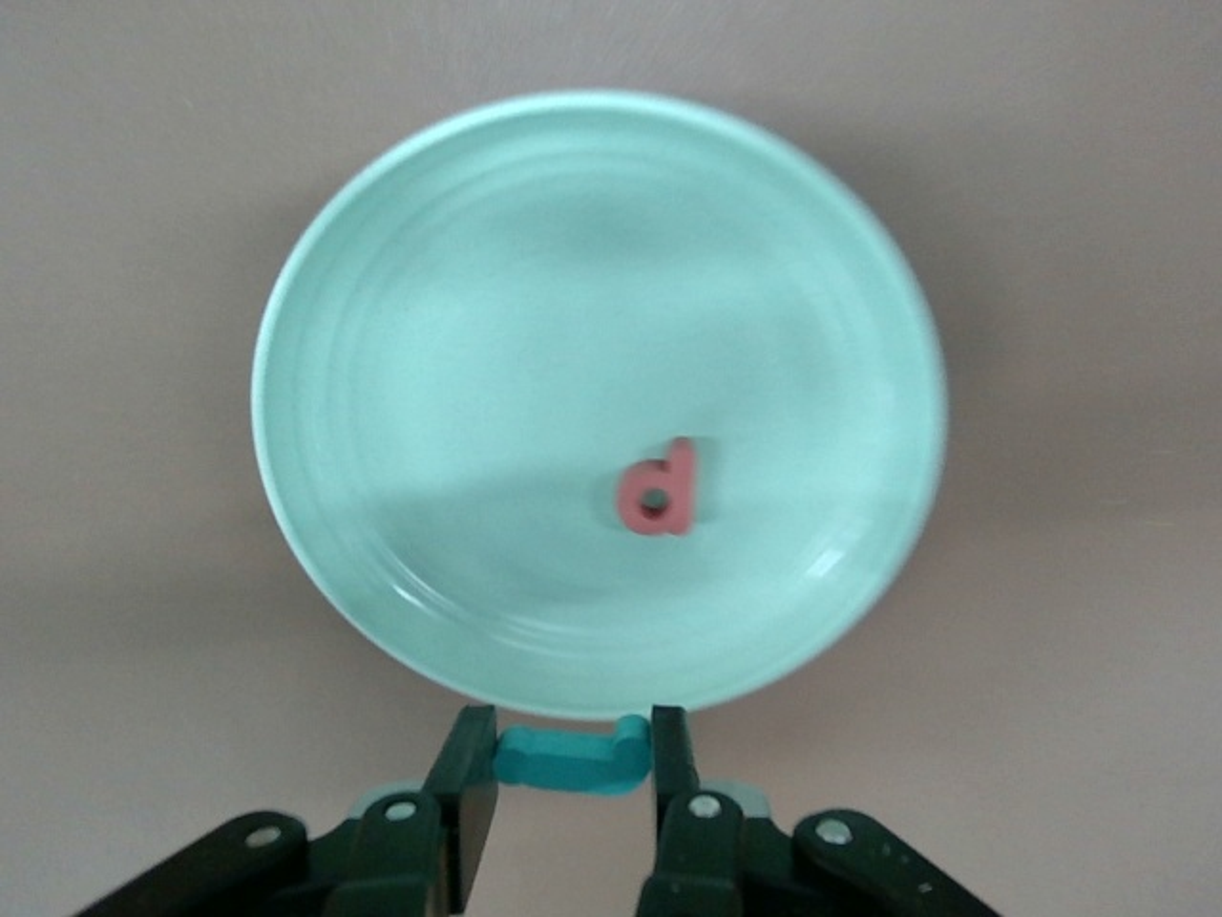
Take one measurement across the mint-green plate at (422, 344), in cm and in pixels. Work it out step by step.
Real span ≈ 19.1 cm
Edges: (255, 436), (941, 373)
Apparent span = sqrt((941 - 255)^2 + (436 - 373)^2) = 689 px
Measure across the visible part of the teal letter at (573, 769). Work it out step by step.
Real span ≈ 1.2 cm
Edges: (570, 733), (576, 793)
Apparent span = sqrt((576 - 570)^2 + (793 - 733)^2) = 60 px
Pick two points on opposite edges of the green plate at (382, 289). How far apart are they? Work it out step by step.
Real span ≈ 19.3 cm
Edges: (252, 430), (944, 380)
Apparent span = sqrt((944 - 252)^2 + (430 - 380)^2) = 694 px
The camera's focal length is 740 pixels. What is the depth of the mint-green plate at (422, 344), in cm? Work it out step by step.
Depth = focal length * real span / apparent span = 740 * 19.1 / 689 = 20.5 cm
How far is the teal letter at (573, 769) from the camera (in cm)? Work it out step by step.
Depth = focal length * real span / apparent span = 740 * 1.2 / 60 = 14.8 cm
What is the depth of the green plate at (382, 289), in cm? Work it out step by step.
Depth = focal length * real span / apparent span = 740 * 19.3 / 694 = 20.6 cm
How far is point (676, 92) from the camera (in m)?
0.194
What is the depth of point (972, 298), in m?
0.219
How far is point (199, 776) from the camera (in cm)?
30.9
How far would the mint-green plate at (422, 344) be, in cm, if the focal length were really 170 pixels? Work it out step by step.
Depth = focal length * real span / apparent span = 170 * 19.1 / 689 = 4.7 cm
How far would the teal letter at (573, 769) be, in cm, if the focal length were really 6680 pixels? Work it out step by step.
Depth = focal length * real span / apparent span = 6680 * 1.2 / 60 = 133.6 cm
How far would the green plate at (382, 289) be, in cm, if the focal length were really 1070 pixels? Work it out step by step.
Depth = focal length * real span / apparent span = 1070 * 19.3 / 694 = 29.8 cm
